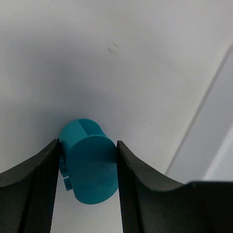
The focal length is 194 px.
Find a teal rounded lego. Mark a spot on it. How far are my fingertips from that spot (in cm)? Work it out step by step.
Where the fingertips would meet: at (88, 143), depth ≈ 14.9 cm
Teal rounded lego: at (89, 165), depth ≈ 13.0 cm
Ahead = object depth − fingertip depth = 13.0 − 14.9 = -1.9 cm
Right of the fingertips ≈ 0.2 cm
Down from the fingertips ≈ 1.3 cm
Distance = √(ahead² + right² + down²) = √((-1.9)² + 0.2² + 1.3²) = 2.3 cm
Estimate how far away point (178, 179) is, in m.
0.23
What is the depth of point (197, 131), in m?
0.22
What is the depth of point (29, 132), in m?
0.14
